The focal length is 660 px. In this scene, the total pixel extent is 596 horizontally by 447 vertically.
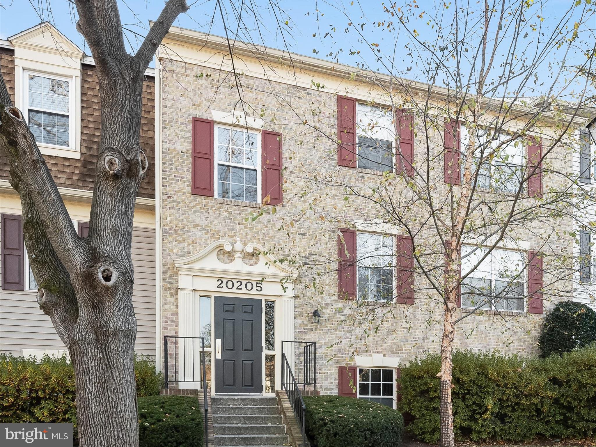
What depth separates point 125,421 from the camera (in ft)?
18.1

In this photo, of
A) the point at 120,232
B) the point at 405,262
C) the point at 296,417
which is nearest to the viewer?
the point at 120,232

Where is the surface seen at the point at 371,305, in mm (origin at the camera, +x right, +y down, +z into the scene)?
(1462, 1642, 13102)

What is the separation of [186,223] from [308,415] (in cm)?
401

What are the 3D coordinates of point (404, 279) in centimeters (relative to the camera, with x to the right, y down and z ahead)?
(217, 115, 1344)

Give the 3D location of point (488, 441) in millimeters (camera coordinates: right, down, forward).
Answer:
(3504, 4024, 12086)

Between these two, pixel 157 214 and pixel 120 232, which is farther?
pixel 157 214

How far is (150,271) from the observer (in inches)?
475

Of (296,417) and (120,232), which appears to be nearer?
(120,232)

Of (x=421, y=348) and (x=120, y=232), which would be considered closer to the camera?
(x=120, y=232)

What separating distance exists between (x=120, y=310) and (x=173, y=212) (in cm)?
630

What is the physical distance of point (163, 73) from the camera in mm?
12094

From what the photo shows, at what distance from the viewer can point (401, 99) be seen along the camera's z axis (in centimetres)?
1310

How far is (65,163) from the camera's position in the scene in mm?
11648

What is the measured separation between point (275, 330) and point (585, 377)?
5791 mm

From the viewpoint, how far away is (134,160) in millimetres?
5883

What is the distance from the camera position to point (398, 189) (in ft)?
45.2

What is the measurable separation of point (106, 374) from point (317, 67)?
9.21 metres

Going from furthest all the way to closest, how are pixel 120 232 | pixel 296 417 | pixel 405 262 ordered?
pixel 405 262, pixel 296 417, pixel 120 232

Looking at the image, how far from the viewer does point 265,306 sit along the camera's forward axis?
12.4 m

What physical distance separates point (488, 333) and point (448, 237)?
2.55 meters

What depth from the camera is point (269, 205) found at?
12547 millimetres

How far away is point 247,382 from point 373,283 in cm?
333
